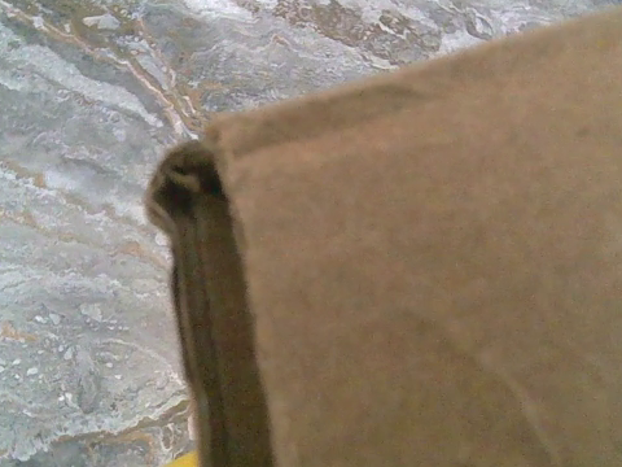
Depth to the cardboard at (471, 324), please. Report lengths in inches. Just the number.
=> 2.1
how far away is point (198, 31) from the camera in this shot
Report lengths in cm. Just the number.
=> 27.6
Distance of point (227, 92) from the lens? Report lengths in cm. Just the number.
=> 27.8
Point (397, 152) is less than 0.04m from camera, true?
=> no
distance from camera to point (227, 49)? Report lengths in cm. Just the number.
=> 28.2
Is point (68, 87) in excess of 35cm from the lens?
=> no
